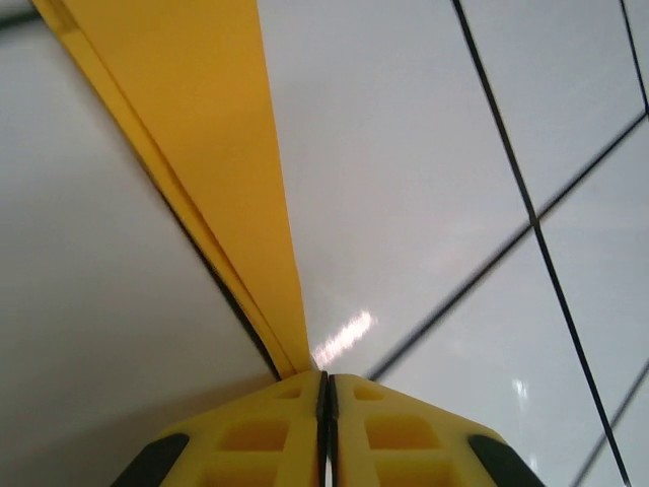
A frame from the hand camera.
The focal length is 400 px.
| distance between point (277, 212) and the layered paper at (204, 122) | 24 mm. |
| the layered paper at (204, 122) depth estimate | 80 mm. |
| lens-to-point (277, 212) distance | 89 mm. |
